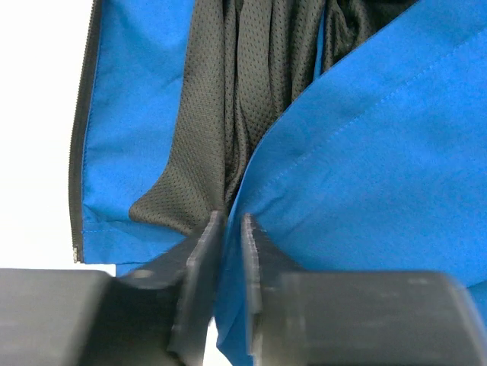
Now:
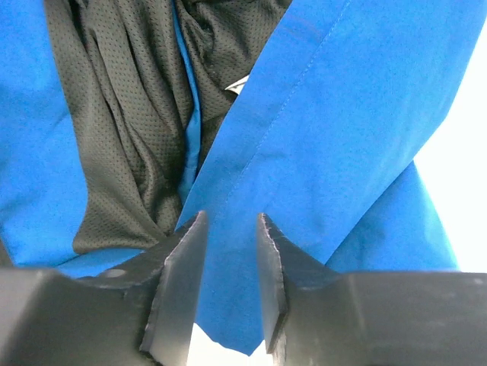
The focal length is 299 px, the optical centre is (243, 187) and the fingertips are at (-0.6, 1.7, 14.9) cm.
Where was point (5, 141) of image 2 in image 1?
[117, 85]
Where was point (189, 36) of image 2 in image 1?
[332, 29]
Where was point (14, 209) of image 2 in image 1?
[100, 152]
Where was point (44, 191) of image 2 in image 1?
[130, 147]
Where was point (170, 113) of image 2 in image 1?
[282, 103]
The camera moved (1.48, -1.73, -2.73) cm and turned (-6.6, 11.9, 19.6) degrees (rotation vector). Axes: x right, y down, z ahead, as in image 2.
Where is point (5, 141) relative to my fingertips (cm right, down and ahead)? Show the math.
Same point in image 1: (117, 85)
Lens distortion: small
Corrected for the turn = (117, 85) rotated by (6.6, -11.9, -19.6) degrees = (-11, 98)
Disparity in y = 98 - 141 = -43 px
Pixels from centre = 98 - 187 = -89 px
Depth = (focal length * move down - pixels from centre * move ahead) / disparity = (299 * (-1.73) - (-89) * (-2.73)) / (-43) = (-517.27 - 242.97) / (-43) = -760.24 / (-43) = 17.7 cm
Right of the camera: about -14.3 cm
Down from the camera: about -2.8 cm
Offset = (right, down, depth) - fingertips = (-14.3, -2.8, 17.7) - (-0.6, 1.7, 14.9) = (-13.7, -4.5, 2.8) cm
Is that point where the fingertips would close? no
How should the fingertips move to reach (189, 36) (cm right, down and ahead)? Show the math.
Same point in image 1: (332, 29)
Lens distortion: small
Corrected for the turn = (332, 29) rotated by (6.6, -11.9, -19.6) degrees = (206, -25)
Disparity in y = -25 - 36 = -61 px
Pixels from centre = -25 - 187 = -212 px
Depth = (focal length * move down - pixels from centre * move ahead) / disparity = (299 * (-1.73) - (-212) * (-2.73)) / (-61) = (-517.27 - 578.76) / (-61) = -1096.03 / (-61) = 18.0 cm
Right of the camera = (x - centre x) * depth / focal length = (189 - 243) * 18.0 / 299 = -3.3 cm
Down from the camera = (y - centre y) * depth / focal length = (36 - 187) * 18.0 / 299 = -9.1 cm
Offset = (right, down, depth) - fingertips = (-3.3, -9.1, 18.0) - (-0.6, 1.7, 14.9) = (-2.7, -10.8, 3.1) cm
Is that point where the fingertips would close? no
